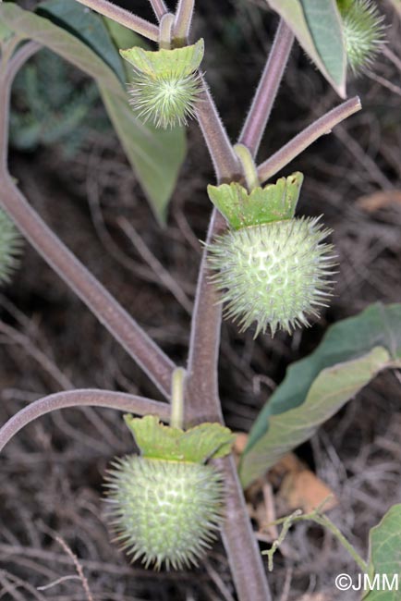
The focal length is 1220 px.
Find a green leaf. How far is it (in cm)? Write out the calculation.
Position in the image: (311, 411)
Edges: (241, 474), (383, 349)
Size in pixels = sqrt((383 - 241)**2 + (474 - 349)**2) = 189 px
True size ~ 7.1 cm
Depth = focal length * true size / size in pixels = 1220 * 7.1 / 189 = 45.8 cm
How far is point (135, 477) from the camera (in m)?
0.412
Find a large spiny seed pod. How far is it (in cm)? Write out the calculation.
Position in the image: (269, 257)
Edges: (254, 189), (287, 331)
Size in pixels = sqrt((287 - 254)**2 + (331 - 189)**2) = 146 px
True size ~ 4.6 cm
Depth = focal length * true size / size in pixels = 1220 * 4.6 / 146 = 38.4 cm
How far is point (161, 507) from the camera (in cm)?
40.1
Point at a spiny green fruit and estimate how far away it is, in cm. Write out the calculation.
Position in the image: (169, 491)
Edges: (154, 565), (180, 428)
Size in pixels = sqrt((180 - 154)**2 + (565 - 428)**2) = 139 px
True size ~ 4.7 cm
Depth = focal length * true size / size in pixels = 1220 * 4.7 / 139 = 41.3 cm
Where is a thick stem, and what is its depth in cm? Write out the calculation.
Position in the image: (204, 342)
Edges: (200, 420), (215, 209)
Size in pixels = sqrt((215 - 200)**2 + (420 - 209)**2) = 212 px
True size ~ 7.6 cm
Depth = focal length * true size / size in pixels = 1220 * 7.6 / 212 = 43.7 cm
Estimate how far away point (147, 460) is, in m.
0.414
